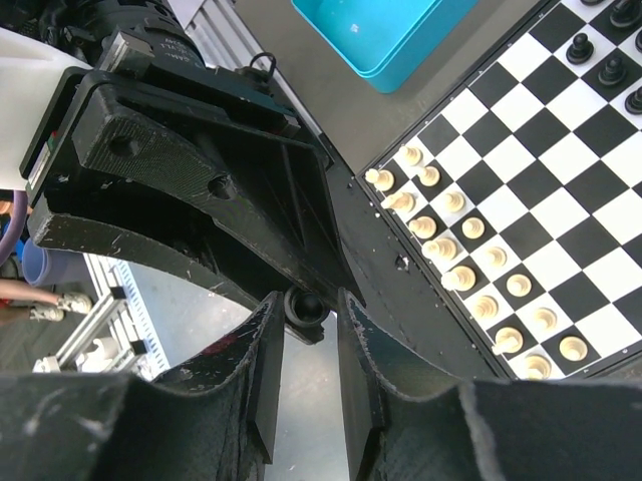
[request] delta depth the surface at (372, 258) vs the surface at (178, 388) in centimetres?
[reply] 42cm
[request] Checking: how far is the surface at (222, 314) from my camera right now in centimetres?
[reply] 62cm
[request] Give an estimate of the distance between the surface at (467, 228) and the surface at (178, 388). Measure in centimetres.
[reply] 39cm
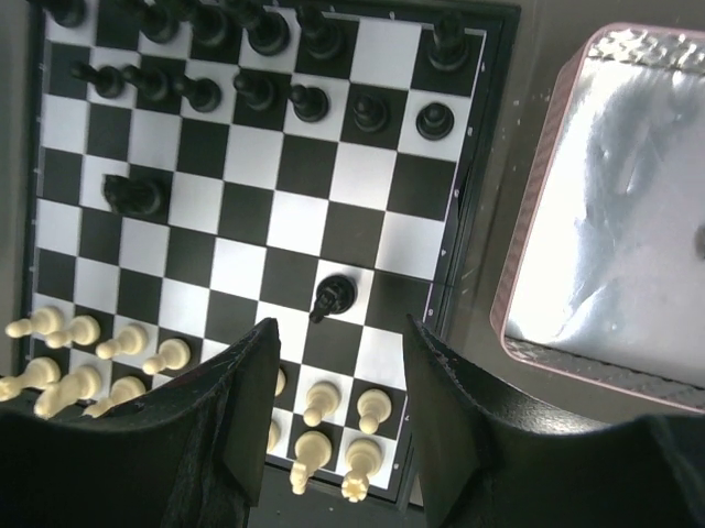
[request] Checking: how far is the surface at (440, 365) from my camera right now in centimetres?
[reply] 10cm
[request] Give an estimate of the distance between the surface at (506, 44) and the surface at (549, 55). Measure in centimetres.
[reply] 3cm
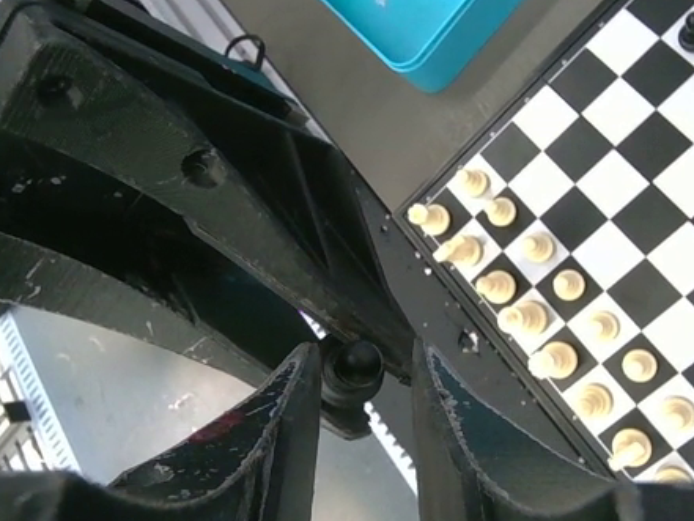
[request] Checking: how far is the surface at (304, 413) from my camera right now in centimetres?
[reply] 11cm
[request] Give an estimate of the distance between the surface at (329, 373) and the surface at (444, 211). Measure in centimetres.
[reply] 34cm
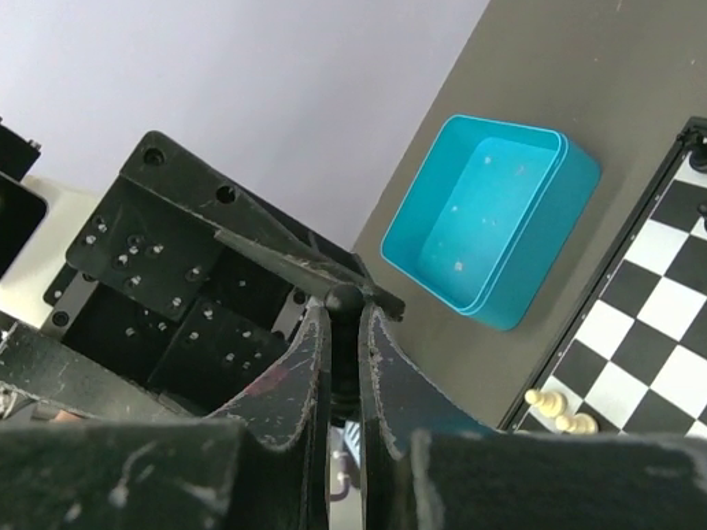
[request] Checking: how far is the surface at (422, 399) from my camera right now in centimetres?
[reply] 9cm
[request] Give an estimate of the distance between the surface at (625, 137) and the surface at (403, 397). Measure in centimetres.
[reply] 47cm
